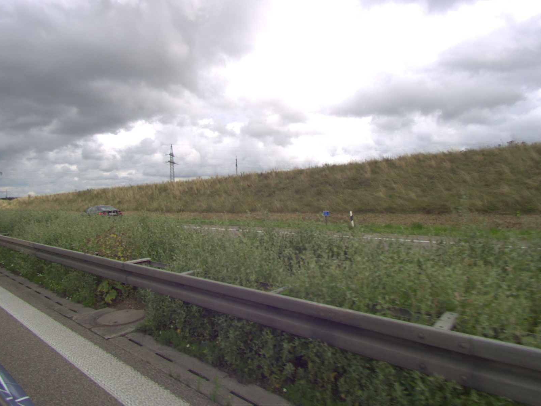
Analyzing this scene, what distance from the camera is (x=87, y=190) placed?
220 ft

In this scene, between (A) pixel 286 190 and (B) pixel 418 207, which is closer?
(B) pixel 418 207

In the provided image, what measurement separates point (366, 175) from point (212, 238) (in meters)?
22.5

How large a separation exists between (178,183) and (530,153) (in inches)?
1545

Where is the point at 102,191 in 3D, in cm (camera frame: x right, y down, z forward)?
(-3122, -206, 6200)

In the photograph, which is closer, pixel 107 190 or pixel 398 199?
pixel 398 199

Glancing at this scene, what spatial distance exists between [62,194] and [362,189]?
75.8 m

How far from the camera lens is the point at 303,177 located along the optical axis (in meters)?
31.9

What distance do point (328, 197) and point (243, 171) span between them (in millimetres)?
14172

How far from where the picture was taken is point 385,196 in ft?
77.5

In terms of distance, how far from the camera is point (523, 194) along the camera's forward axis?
18.7 m

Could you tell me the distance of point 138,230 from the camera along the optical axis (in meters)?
6.89

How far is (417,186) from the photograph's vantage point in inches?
916

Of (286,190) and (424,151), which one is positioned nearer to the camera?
(424,151)

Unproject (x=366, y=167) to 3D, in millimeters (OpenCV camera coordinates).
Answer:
(8083, -2863, 28685)

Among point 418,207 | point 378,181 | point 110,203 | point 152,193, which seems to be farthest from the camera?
point 110,203

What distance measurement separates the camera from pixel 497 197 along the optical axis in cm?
1926

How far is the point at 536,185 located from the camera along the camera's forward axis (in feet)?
61.7

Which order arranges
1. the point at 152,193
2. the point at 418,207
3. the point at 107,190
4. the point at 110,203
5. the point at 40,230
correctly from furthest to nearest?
the point at 107,190, the point at 110,203, the point at 152,193, the point at 418,207, the point at 40,230

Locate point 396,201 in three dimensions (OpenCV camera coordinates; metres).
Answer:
(8.38, -0.09, 22.76)

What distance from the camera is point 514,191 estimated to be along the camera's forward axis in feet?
62.8

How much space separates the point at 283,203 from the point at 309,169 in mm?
6600

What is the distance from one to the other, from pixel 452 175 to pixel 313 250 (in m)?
16.7
